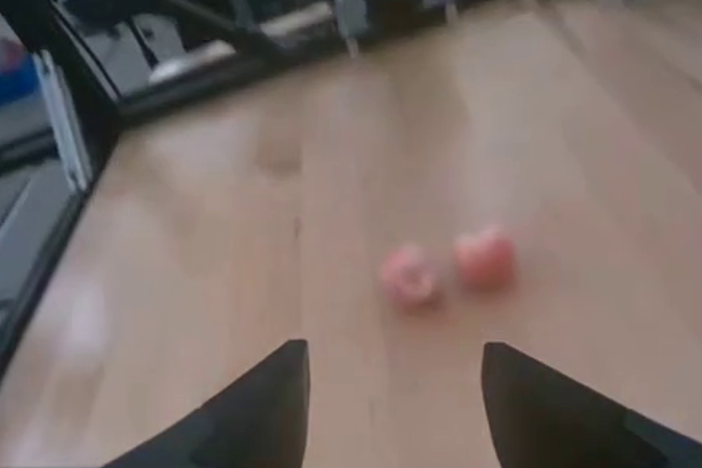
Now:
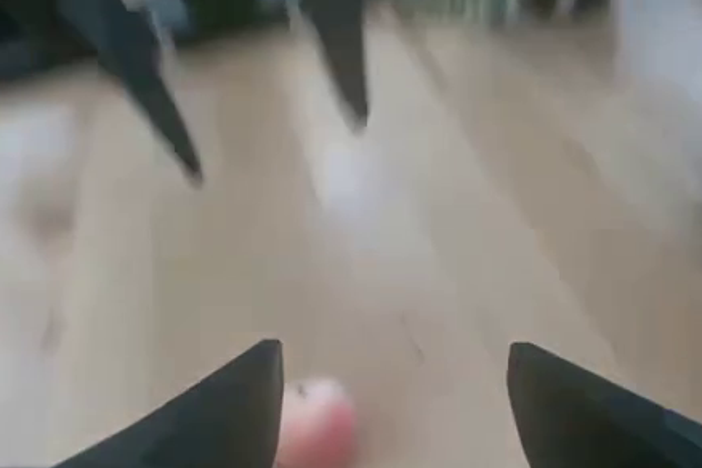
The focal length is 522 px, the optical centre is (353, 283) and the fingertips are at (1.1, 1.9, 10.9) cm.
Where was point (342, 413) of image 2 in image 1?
[505, 241]
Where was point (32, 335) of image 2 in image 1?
[283, 233]
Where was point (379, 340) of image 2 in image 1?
[528, 215]
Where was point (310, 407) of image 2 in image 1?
[483, 240]
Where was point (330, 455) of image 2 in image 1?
[497, 271]
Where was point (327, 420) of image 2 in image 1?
[495, 245]
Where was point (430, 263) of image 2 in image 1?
[563, 167]
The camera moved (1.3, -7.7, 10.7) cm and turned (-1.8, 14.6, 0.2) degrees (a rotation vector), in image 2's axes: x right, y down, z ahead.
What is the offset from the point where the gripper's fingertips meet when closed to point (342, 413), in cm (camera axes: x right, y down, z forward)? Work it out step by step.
Match in image 1: (505, 241)
Lens distortion: small
With the camera's turn undone = (505, 241) rotated by (1.8, -14.6, -0.2) degrees = (368, 226)
Disparity in y = 226 - 413 = -187 px
Pixels from centre = 226 - 283 = -57 px
Depth = (focal length * move down - pixels from centre * move ahead) / disparity = (522 * (-7.7) - (-57) * 10.7) / (-187) = (-4019.4 - (-609.9)) / (-187) = -3409.5 / (-187) = 18.2 cm
Right of the camera = (x - centre x) * depth / focal length = (342 - 353) * 18.2 / 522 = -0.4 cm
Down from the camera = (y - centre y) * depth / focal length = (413 - 283) * 18.2 / 522 = 4.5 cm
Offset = (right, down, depth) - fingertips = (-0.4, 4.5, 18.2) - (1.1, 1.9, 10.9) = (-1.5, 2.6, 7.3) cm
Between the fingers? no
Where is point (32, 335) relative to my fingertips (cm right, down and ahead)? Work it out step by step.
Match in image 1: (283, 233)
Lens distortion: small
With the camera's turn undone = (283, 233) rotated by (1.8, -14.6, -0.2) degrees = (139, 213)
Disparity in y = 213 - 335 = -122 px
Pixels from centre = 213 - 283 = -70 px
Depth = (focal length * move down - pixels from centre * move ahead) / disparity = (522 * (-7.7) - (-70) * 10.7) / (-122) = (-4019.4 - (-749)) / (-122) = -3270.4 / (-122) = 26.8 cm
Right of the camera = (x - centre x) * depth / focal length = (32 - 353) * 26.8 / 522 = -16.5 cm
Down from the camera = (y - centre y) * depth / focal length = (335 - 283) * 26.8 / 522 = 2.7 cm
Offset = (right, down, depth) - fingertips = (-16.5, 2.7, 26.8) - (1.1, 1.9, 10.9) = (-17.6, 0.8, 15.9) cm
Between the fingers? no
